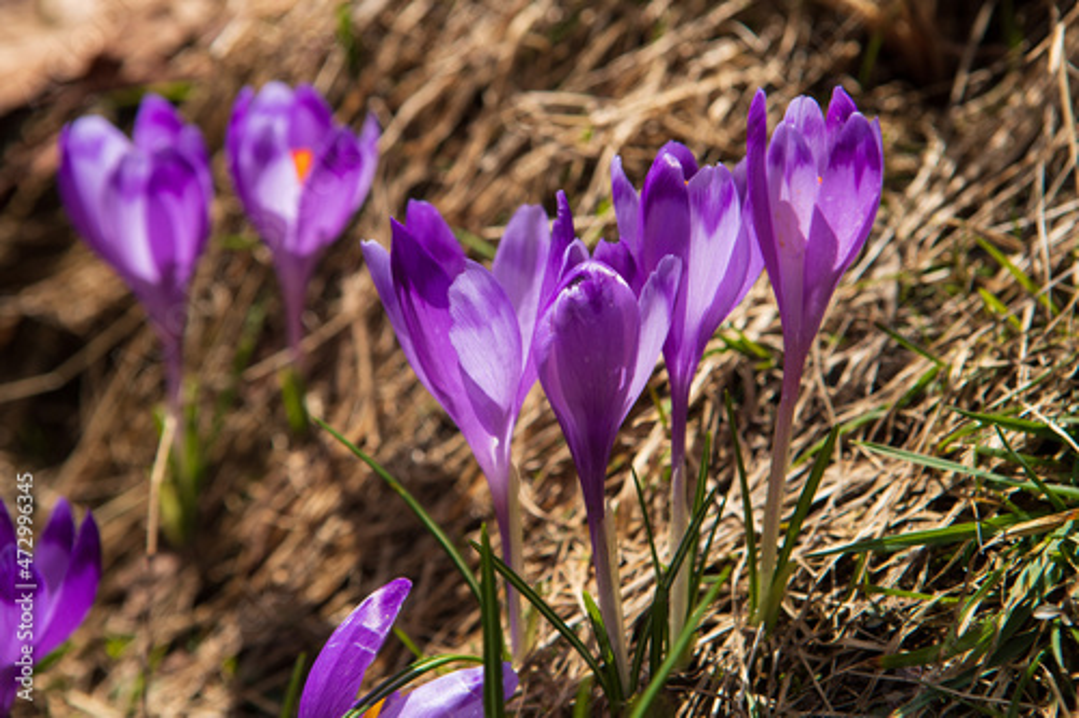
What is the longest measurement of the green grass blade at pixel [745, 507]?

around 46 mm

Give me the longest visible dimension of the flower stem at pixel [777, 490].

around 56 mm

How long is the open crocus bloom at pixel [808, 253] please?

around 106 mm

